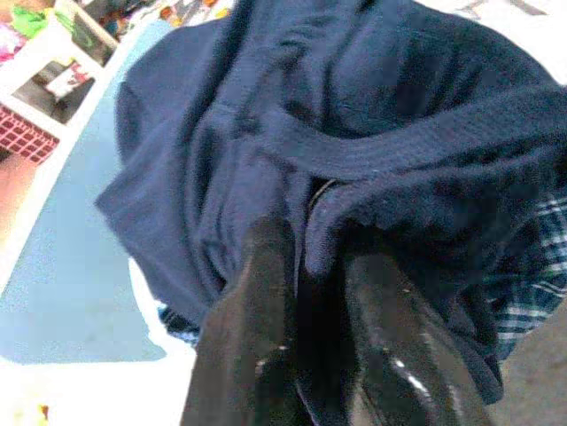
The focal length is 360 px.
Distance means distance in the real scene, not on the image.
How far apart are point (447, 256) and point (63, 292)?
0.335m

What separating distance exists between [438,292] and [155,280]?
0.179 metres

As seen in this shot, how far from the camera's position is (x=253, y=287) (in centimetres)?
6.2

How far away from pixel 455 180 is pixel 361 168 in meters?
0.020

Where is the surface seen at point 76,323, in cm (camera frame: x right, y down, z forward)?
(-19.0, 10.2, 32.4)

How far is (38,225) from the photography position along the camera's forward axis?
306 mm

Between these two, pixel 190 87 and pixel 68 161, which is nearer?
pixel 190 87

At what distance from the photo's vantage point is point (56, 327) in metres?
0.311

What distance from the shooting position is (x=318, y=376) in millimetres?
78

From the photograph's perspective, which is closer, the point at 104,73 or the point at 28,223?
the point at 28,223

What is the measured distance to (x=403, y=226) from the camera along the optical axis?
8.1 centimetres

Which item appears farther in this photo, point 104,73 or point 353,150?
point 104,73

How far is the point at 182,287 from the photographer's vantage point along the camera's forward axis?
192mm

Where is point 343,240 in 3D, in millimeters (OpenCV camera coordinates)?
(13, 6, 77)

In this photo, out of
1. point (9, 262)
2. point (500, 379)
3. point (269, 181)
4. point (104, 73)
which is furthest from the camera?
point (104, 73)

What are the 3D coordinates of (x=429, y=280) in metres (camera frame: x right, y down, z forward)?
(0.037, 0.018, 0.090)

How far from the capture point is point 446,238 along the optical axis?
8.7 cm

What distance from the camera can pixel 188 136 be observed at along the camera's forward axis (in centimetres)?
16.2

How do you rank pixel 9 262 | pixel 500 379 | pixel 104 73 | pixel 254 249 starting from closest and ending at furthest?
pixel 254 249
pixel 500 379
pixel 9 262
pixel 104 73

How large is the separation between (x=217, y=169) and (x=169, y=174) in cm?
3.0

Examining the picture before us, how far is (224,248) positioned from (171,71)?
0.172m

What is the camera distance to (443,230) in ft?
0.278

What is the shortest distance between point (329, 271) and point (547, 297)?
134 mm
